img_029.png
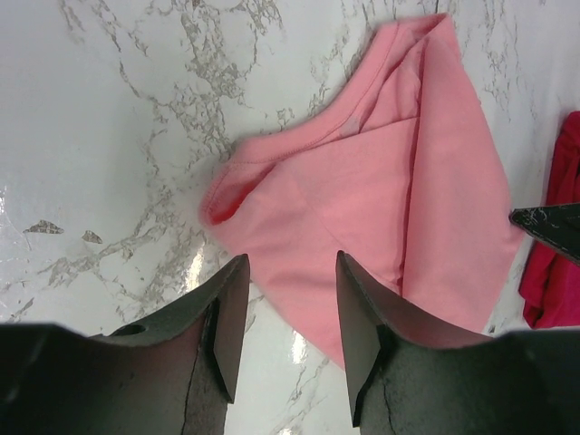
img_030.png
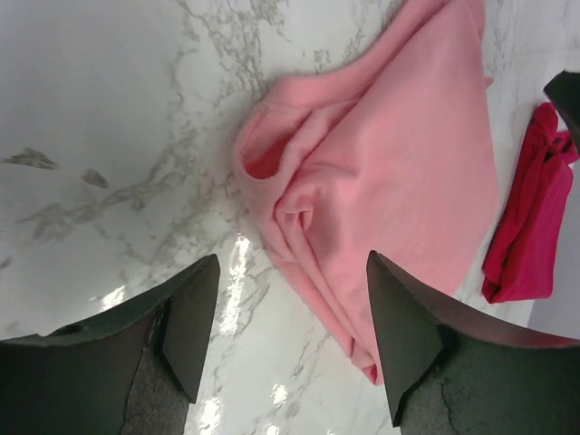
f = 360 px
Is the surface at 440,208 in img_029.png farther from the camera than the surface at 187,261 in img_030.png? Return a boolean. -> true
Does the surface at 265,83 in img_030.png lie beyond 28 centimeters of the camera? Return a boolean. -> false
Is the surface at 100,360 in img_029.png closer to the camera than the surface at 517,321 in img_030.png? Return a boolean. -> true
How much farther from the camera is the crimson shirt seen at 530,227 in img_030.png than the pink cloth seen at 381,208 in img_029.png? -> 14.7 centimeters
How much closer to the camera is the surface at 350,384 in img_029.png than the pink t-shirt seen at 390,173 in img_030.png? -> 10.5 centimeters
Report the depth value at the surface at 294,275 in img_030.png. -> ~20.8 centimeters
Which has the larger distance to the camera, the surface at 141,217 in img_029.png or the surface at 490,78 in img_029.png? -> the surface at 490,78 in img_029.png
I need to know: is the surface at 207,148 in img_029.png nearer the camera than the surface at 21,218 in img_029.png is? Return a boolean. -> false
